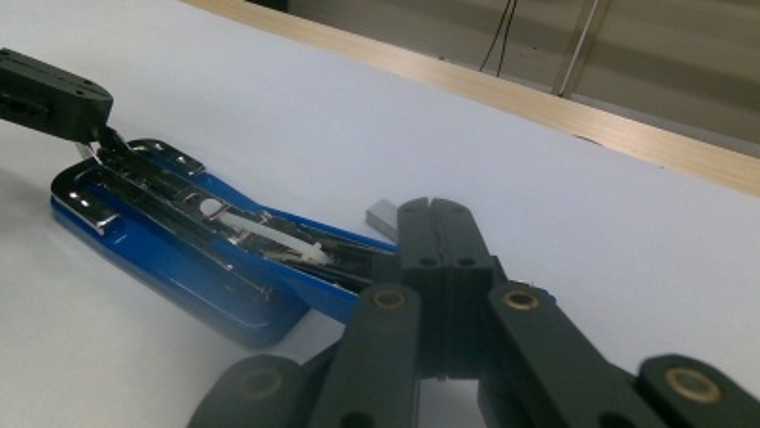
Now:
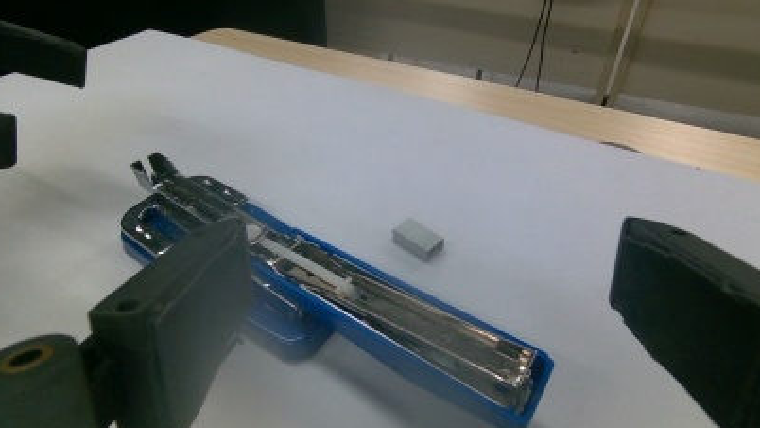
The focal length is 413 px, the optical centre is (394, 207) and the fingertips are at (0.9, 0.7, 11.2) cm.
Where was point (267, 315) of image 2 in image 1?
[227, 296]
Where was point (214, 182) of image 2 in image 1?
[166, 147]
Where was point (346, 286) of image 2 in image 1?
[315, 252]
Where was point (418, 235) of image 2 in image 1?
[392, 217]
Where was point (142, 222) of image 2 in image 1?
[78, 187]
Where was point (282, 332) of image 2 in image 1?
[247, 318]
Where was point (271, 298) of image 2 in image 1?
[235, 281]
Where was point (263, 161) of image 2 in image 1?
[222, 128]
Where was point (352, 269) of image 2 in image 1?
[324, 237]
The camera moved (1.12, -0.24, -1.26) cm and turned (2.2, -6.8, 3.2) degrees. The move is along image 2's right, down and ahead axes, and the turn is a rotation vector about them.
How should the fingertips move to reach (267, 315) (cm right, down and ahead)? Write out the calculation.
Same point in image 1: (227, 296)
Lens distortion: small
Without the rotation = (227, 296) rotated by (-2.2, 6.8, -3.2) degrees = (286, 317)
Disparity in x = 286 − 267 = 19 px
Pixels from centre = 286 − 394 = -108 px
Depth = (focal length × move right − pixels from centre × move ahead) ÷ disparity = (413 × 1.12 − (-108) × (-1.26)) ÷ 19 = (462.56 − 136.08) ÷ 19 = 326.48 ÷ 19 = 17.2 cm
Right of the camera = (x − centre x) × depth ÷ focal length = (267 − 394) × 17.2 ÷ 413 = -5.3 cm
Down from the camera = (y − centre y) × depth ÷ focal length = (315 − 207) × 17.2 ÷ 413 = 4.5 cm
Offset = (right, down, depth) − fingertips = (-5.3, 4.5, 17.2) − (0.9, 0.7, 11.2) = (-6.2, 3.8, 6.0) cm
Between the fingers? no
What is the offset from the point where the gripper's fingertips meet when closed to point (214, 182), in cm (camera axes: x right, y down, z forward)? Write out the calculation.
Same point in image 1: (166, 147)
Lens distortion: small
Without the rotation = (166, 147) rotated by (-2.2, 6.8, -3.2) degrees = (225, 177)
Disparity in x = 225 − 214 = 11 px
Pixels from centre = 225 − 394 = -169 px
Depth = (focal length × move right − pixels from centre × move ahead) ÷ disparity = (413 × 1.12 − (-169) × (-1.26)) ÷ 11 = (462.56 − 212.94) ÷ 11 = 249.62 ÷ 11 = 22.7 cm
Right of the camera = (x − centre x) × depth ÷ focal length = (214 − 394) × 22.7 ÷ 413 = -9.9 cm
Down from the camera = (y − centre y) × depth ÷ focal length = (182 − 207) × 22.7 ÷ 413 = -1.4 cm
Offset = (right, down, depth) − fingertips = (-9.9, -1.4, 22.7) − (0.9, 0.7, 11.2) = (-10.8, -2.1, 11.5) cm
Between the fingers? no
